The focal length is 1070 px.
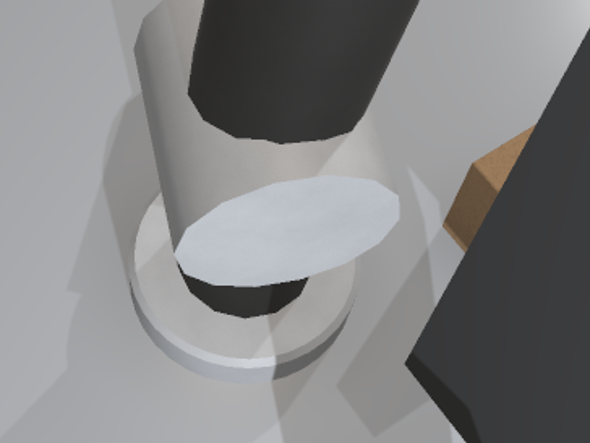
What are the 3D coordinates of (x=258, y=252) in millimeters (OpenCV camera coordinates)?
(-17, 14, 501)

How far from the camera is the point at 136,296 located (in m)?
0.622

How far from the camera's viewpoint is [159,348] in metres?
0.637

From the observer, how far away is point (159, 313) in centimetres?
61.5

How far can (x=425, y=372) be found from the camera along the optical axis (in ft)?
1.767

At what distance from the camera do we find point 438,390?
0.536 m

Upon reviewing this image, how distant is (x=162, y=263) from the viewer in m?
0.630

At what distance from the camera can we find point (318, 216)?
482 millimetres

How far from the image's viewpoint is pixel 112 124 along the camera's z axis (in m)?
0.712

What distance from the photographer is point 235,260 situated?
0.504m
